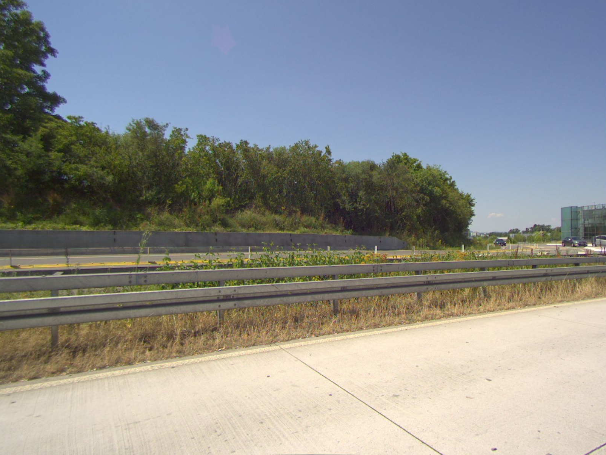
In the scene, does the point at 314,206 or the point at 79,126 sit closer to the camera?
the point at 79,126

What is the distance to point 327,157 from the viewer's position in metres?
28.2

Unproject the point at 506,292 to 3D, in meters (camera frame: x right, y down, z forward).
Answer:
(4.66, 1.42, 8.34)

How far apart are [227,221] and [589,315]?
18.8 meters

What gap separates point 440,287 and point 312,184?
23598 millimetres

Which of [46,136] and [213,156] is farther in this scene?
[213,156]

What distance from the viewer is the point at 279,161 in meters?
27.3

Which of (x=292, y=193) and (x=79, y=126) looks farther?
(x=292, y=193)

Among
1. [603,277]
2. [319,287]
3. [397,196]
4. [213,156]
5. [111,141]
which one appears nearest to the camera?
[319,287]

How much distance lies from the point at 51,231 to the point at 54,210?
201 cm

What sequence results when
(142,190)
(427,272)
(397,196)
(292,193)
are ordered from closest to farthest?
1. (427,272)
2. (142,190)
3. (292,193)
4. (397,196)

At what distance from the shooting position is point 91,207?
763 inches

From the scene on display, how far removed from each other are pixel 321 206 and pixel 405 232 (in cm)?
1139

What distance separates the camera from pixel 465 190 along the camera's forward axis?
73.3 meters

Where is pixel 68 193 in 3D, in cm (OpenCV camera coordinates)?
(-1213, -167, 1980)

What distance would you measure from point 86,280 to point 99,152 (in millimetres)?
17620

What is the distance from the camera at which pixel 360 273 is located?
303 inches

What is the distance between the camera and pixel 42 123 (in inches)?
783

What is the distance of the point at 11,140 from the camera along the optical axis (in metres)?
19.5

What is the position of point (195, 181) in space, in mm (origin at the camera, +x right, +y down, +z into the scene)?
(-6643, -2698, 23337)

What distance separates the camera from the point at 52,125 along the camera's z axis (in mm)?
20673

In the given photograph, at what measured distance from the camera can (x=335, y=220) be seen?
29.3 meters

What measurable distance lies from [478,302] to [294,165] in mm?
25339
